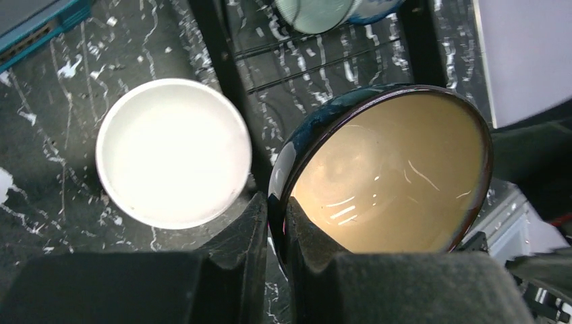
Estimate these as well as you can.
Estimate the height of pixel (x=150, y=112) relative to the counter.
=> Approximately 2.1 inches
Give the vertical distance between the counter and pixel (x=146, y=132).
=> Approximately 2.1 inches
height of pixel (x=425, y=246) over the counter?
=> Approximately 7.4 inches
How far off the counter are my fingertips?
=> Approximately 6.4 inches
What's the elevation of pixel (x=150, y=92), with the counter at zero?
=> Approximately 2.2 inches
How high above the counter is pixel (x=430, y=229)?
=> Approximately 7.4 inches
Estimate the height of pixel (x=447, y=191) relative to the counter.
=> Approximately 7.8 inches
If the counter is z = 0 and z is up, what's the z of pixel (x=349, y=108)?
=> Approximately 8.0 inches
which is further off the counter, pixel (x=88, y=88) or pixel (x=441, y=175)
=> Pixel (x=441, y=175)
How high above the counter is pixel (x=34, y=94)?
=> Approximately 0.0 inches
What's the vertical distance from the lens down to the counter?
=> Approximately 11.5 inches
